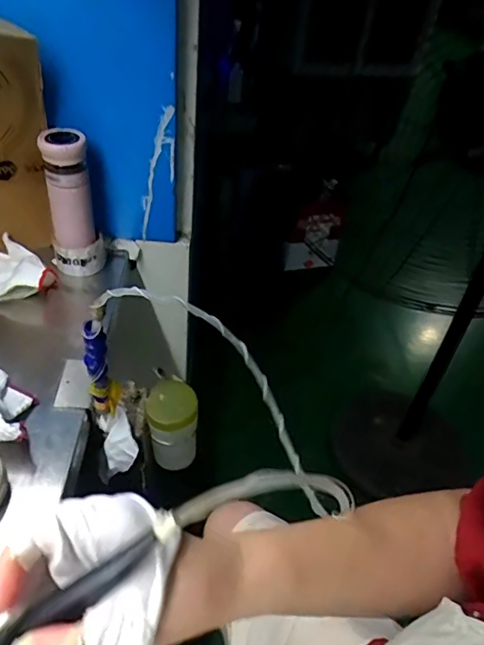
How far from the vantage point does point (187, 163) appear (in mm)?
917

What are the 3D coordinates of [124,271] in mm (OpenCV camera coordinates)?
(-226, -99, 977)

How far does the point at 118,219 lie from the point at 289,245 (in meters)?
1.506

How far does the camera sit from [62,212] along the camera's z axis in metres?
0.827

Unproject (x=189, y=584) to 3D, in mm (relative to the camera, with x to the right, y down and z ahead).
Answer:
(-27, 137, 266)

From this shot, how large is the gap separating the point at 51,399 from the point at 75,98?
0.480 meters

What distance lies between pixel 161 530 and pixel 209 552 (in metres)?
0.049

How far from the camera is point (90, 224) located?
2.836 ft

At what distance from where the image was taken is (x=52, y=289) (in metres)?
0.881

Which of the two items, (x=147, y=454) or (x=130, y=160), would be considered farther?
(x=130, y=160)

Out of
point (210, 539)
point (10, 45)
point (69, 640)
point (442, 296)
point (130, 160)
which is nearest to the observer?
point (69, 640)

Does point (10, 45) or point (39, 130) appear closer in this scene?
point (10, 45)

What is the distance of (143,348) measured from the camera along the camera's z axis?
1138 millimetres

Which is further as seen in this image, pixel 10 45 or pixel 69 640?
pixel 10 45

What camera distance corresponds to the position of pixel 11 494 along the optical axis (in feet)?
1.905

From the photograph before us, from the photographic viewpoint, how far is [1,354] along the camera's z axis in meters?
0.725

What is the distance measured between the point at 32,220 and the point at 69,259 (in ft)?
0.326

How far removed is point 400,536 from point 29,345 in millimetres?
575

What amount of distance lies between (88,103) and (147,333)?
48.6 centimetres

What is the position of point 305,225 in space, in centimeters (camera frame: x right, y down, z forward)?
(28.3, -43.4, 227.5)

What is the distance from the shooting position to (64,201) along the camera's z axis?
0.816 m

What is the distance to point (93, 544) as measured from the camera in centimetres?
25.6

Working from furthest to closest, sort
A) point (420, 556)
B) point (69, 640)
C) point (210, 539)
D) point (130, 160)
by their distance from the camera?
1. point (130, 160)
2. point (420, 556)
3. point (210, 539)
4. point (69, 640)
